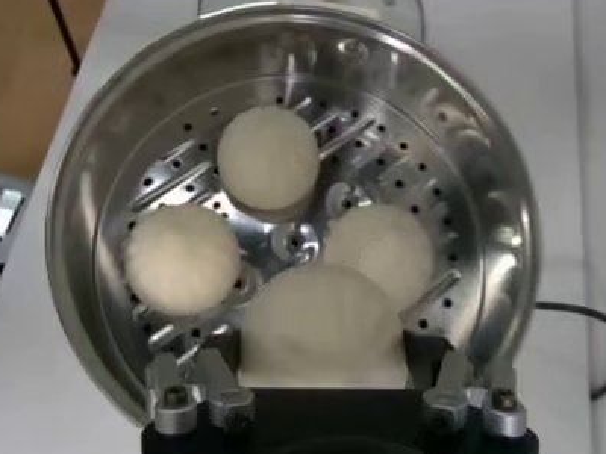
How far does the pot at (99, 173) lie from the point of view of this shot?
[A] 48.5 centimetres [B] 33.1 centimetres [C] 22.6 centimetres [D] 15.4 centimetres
B
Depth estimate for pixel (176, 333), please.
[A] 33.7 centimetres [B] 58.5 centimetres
A
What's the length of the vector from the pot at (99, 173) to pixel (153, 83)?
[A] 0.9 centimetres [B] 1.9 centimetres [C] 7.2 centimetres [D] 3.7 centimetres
C
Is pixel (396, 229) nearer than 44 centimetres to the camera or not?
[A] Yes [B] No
A
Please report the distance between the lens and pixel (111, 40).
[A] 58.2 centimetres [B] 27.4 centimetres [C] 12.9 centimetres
A
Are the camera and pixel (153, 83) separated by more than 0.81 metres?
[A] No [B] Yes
A
